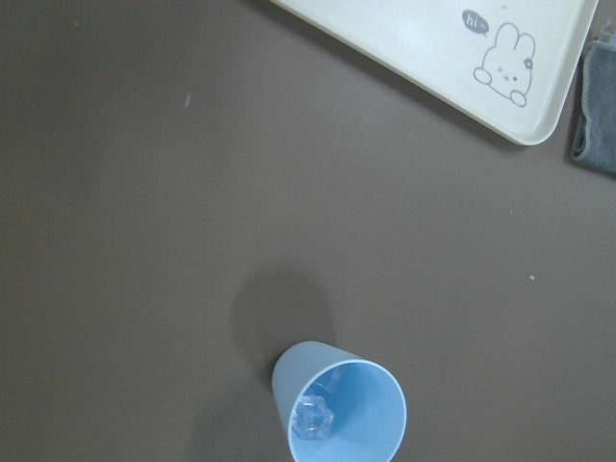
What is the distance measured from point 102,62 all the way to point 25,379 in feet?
0.695

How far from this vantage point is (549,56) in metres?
0.403

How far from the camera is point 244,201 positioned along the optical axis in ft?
1.068

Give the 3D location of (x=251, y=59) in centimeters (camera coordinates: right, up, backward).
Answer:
(-4.1, 12.6, -32.4)

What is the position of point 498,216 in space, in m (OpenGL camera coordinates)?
(0.167, 0.016, -0.394)

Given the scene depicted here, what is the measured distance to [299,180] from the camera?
33.8 cm

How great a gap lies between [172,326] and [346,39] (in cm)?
24.6

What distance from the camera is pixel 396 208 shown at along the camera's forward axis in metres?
0.363

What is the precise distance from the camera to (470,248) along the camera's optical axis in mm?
387

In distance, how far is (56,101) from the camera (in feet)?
0.940

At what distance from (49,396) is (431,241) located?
0.301 metres

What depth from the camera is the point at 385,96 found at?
357 millimetres

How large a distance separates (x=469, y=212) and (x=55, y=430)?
1.150 feet

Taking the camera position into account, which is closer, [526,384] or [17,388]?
[17,388]

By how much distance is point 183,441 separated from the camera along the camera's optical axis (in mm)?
317

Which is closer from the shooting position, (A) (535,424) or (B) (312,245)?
(B) (312,245)

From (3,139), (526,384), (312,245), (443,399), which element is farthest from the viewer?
(526,384)

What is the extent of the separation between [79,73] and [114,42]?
31 millimetres

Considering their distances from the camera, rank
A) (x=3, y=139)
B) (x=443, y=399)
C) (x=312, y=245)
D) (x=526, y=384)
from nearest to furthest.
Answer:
(x=3, y=139) → (x=312, y=245) → (x=443, y=399) → (x=526, y=384)

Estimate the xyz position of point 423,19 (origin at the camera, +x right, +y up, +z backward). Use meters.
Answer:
(0.094, 0.174, -0.363)

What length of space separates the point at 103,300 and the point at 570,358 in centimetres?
41.3

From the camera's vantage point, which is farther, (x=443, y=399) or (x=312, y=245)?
(x=443, y=399)

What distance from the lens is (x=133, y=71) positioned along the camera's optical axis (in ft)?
0.984
